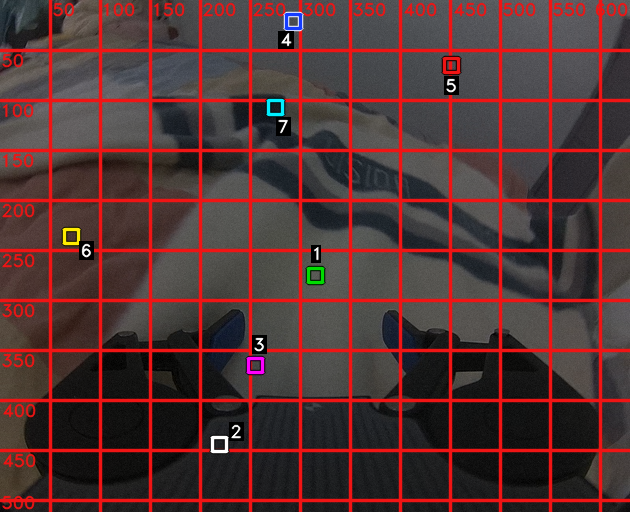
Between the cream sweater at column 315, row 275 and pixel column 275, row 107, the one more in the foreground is the cream sweater at column 315, row 275.
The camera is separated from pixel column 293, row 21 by 48 inches.
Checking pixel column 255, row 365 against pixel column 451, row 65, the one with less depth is pixel column 255, row 365.
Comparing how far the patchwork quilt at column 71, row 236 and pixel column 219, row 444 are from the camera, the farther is the patchwork quilt at column 71, row 236.
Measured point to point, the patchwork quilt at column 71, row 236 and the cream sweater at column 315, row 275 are 7 inches apart.
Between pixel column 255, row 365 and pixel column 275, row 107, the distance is 14 inches.
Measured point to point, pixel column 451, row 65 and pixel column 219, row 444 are 67 inches apart.
